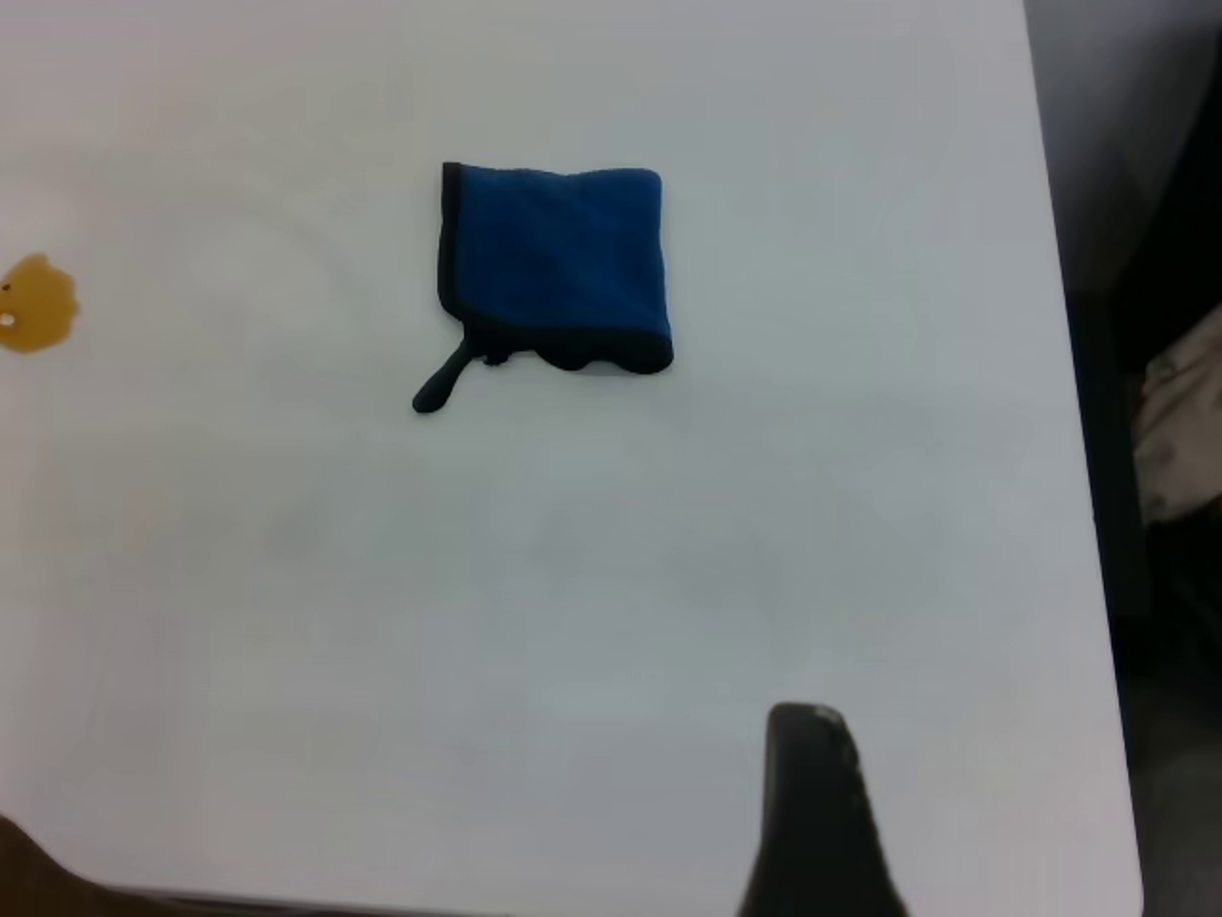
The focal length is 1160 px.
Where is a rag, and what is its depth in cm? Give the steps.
Pixel: (564, 262)
Edge pixels: (437, 288), (664, 295)
Apparent size = √((664 − 437)² + (295 − 288)²) = 227 px
Physical size ≈ 11.2 cm
Distance = focal length × physical size ÷ apparent size = 1160 × 11.2 ÷ 227 = 57.2 cm
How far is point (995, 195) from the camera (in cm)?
61.5
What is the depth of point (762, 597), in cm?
51.1
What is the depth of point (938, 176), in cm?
61.9
